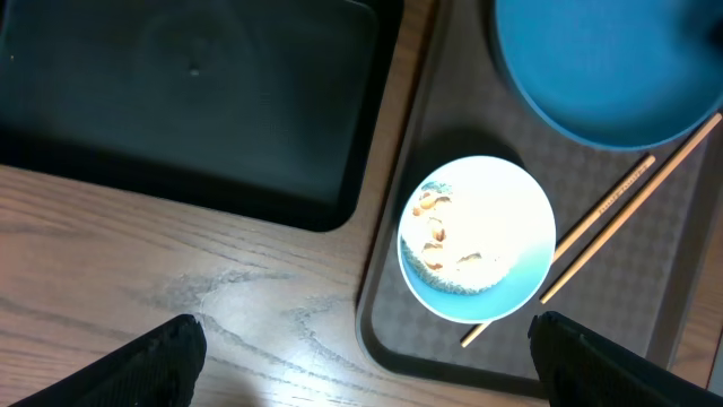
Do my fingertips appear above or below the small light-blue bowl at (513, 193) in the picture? In the picture, the fingertips are below the small light-blue bowl at (513, 193).
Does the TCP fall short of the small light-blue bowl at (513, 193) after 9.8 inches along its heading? Nope.
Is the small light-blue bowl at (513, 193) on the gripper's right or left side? Hmm, right.
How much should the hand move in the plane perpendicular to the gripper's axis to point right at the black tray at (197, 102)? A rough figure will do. That's 5 inches left and 1 inch up.
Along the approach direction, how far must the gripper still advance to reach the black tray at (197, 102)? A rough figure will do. Roughly 8 inches ahead of the tips.
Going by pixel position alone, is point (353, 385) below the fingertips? Yep.
